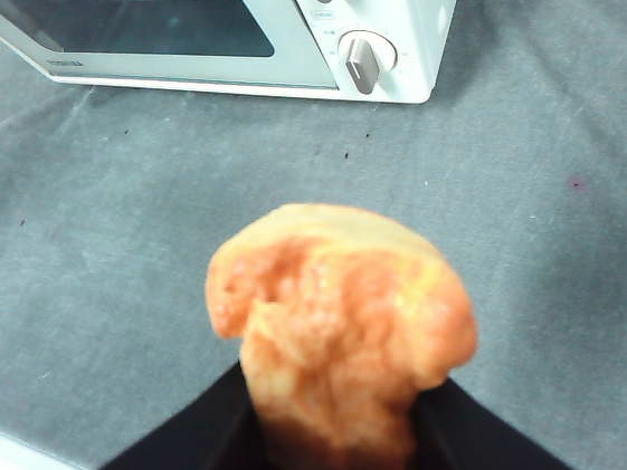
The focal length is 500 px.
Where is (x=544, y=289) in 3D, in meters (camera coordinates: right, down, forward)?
(0.136, 0.032, 0.293)

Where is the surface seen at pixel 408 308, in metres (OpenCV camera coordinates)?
(0.015, 0.012, 0.080)

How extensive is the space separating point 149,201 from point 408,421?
37.2 centimetres

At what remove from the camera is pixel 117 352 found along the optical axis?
37.9 cm

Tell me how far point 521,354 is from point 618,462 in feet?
0.222

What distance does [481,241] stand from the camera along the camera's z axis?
31.6cm

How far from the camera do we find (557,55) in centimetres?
34.4

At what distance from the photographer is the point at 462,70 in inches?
14.37

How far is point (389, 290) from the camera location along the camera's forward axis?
81 millimetres

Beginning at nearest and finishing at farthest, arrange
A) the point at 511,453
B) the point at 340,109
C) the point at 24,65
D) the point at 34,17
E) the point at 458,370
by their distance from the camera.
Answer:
1. the point at 511,453
2. the point at 458,370
3. the point at 340,109
4. the point at 34,17
5. the point at 24,65

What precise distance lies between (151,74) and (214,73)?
0.072 meters

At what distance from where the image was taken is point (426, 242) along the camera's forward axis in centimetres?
9.8

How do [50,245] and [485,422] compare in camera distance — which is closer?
[485,422]

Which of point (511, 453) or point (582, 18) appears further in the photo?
point (582, 18)

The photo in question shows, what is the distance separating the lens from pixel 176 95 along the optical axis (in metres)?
0.458

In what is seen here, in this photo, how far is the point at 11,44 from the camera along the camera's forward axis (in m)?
0.449

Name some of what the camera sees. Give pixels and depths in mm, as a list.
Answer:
- bread [339,325]: 79 mm
- grey tabletop [545,236]: 304 mm
